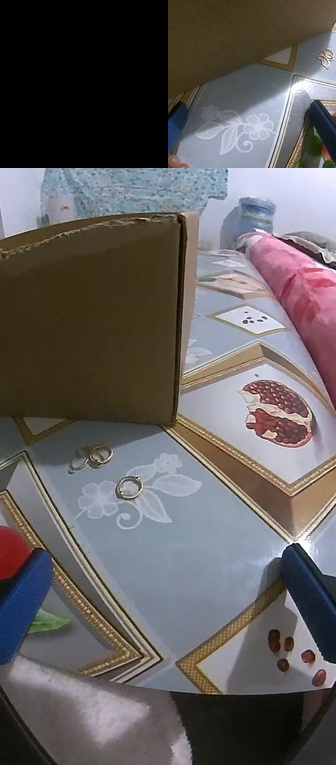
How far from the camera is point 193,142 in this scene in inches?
4.19

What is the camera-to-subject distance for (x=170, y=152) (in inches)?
3.98

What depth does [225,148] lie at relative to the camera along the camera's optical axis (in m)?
0.106

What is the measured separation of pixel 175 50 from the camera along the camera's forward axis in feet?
0.264

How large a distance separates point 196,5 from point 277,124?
9.7 centimetres

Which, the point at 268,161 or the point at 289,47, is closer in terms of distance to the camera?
the point at 268,161

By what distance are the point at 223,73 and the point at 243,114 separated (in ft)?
0.126

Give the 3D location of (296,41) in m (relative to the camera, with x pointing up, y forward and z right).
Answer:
(0.042, 0.142, 0.045)

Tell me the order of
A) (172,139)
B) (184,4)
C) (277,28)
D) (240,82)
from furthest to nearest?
(240,82), (277,28), (172,139), (184,4)

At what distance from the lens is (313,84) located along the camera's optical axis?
13.0cm

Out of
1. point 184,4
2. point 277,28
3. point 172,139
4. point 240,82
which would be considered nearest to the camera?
point 184,4

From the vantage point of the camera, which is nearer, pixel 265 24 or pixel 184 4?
pixel 184 4

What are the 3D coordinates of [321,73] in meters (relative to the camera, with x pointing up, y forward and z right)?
(0.008, 0.134, 0.066)

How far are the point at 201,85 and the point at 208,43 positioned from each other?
0.162 feet

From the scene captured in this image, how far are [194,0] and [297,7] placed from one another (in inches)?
2.94

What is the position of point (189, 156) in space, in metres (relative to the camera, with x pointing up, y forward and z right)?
(-0.057, 0.101, -0.047)

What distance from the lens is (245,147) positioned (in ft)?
0.349

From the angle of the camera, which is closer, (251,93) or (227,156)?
(227,156)

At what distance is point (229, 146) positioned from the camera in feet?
0.350

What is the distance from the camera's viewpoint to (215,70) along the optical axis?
0.386 feet

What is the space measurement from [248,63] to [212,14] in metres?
0.068

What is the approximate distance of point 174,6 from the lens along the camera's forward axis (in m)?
0.057

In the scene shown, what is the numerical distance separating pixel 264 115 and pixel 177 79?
71 mm
